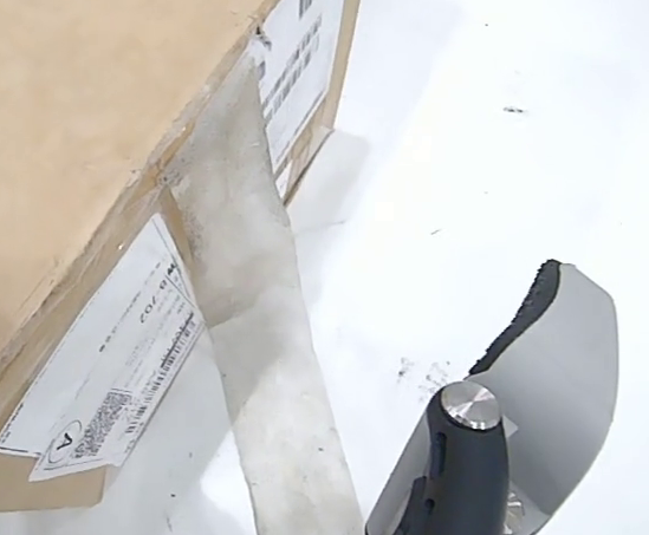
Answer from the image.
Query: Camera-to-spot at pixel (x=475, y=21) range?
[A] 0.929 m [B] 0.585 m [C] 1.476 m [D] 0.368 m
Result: D
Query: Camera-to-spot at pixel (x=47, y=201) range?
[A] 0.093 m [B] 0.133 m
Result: B
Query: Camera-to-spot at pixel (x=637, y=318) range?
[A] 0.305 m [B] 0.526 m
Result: A
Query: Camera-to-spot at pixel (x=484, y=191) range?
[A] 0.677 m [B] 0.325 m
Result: B
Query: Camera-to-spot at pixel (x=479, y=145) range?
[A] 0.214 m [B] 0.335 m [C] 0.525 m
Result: B
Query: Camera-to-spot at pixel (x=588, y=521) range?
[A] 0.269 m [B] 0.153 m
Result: A
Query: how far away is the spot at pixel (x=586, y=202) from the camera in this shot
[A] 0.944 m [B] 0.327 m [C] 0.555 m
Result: B
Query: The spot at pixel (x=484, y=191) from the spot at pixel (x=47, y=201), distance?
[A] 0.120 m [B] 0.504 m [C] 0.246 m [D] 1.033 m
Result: C
